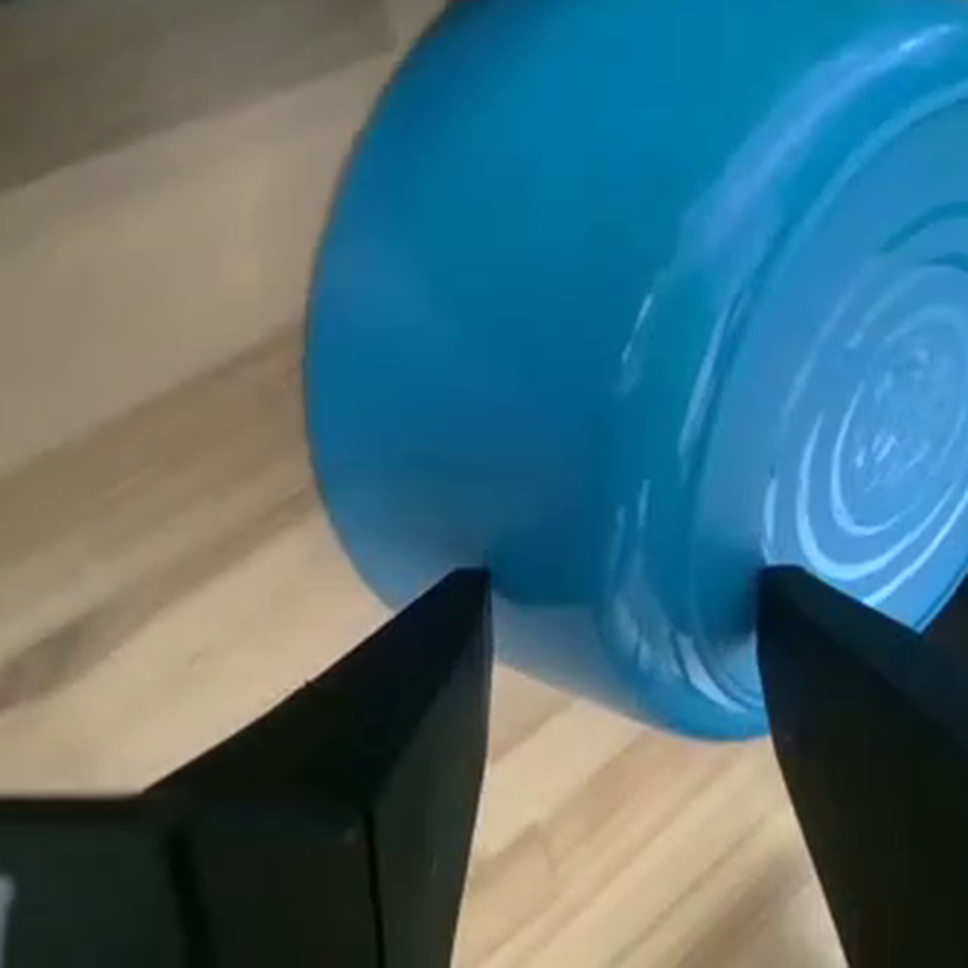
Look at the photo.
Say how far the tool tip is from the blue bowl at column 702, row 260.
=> 0.043 meters.
